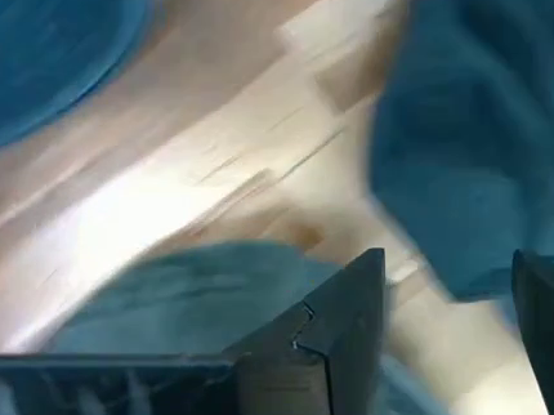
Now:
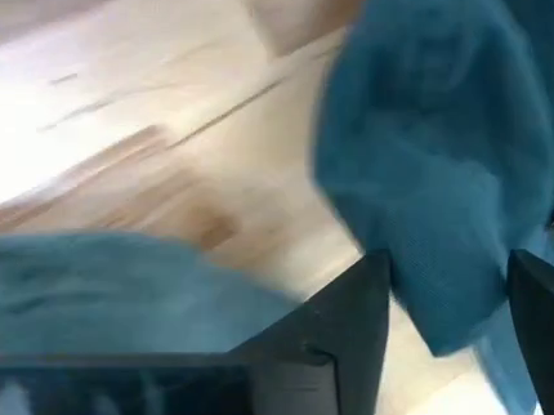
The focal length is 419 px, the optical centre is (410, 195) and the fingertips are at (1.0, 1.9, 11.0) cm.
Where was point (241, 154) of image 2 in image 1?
[321, 182]
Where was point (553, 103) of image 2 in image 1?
[548, 117]
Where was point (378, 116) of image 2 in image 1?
[409, 144]
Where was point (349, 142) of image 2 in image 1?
[391, 164]
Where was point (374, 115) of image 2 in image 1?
[406, 144]
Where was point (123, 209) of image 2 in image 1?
[247, 229]
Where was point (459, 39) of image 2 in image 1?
[458, 83]
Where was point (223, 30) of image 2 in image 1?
[303, 102]
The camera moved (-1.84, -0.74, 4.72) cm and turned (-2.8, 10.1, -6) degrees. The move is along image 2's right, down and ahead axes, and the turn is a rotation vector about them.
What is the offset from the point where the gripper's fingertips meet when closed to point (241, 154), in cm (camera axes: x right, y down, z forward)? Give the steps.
In image 1: (321, 182)
Lens distortion: small
Without the rotation = (321, 182) rotated by (2.8, -10.1, 6) degrees = (243, 146)
Disparity in y = 146 − 154 = -8 px, too small to triangulate
Depth ≈ 13.9 cm
Right of the camera = (x − centre x) × depth / focal length = (241 − 410) × 13.9 / 419 = -5.6 cm
Down from the camera = (y − centre y) × depth / focal length = (154 − 195) × 13.9 / 419 = -1.4 cm
From the fingertips = (right, down, depth) − fingertips = (-5.6, -1.4, 13.9) − (1.0, 1.9, 11.0) = (-6.6, -3.3, 2.9) cm
Between the fingers? no
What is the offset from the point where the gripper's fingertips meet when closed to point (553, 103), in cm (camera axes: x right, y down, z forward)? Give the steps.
In image 1: (548, 117)
Lens distortion: small
Without the rotation = (548, 117) rotated by (2.8, -10.1, 6) degrees = (479, 110)
Disparity in x = 479 − 553 = -74 px
Pixels from centre = 479 − 410 = 69 px
Depth = (focal length × move right − pixels from centre × move ahead) / disparity = (419 × (-1.84) − 69 × 4.72) / (-74) = (-770.96 − 325.68) / (-74) = -1096.64 / (-74) = 14.8 cm
Right of the camera = (x − centre x) × depth / focal length = (553 − 410) × 14.8 / 419 = 5.1 cm
Down from the camera = (y − centre y) × depth / focal length = (103 − 195) × 14.8 / 419 = -3.2 cm
From the fingertips = (right, down, depth) − fingertips = (5.1, -3.2, 14.8) − (1.0, 1.9, 11.0) = (4.1, -5.1, 3.8) cm
Between the fingers? no
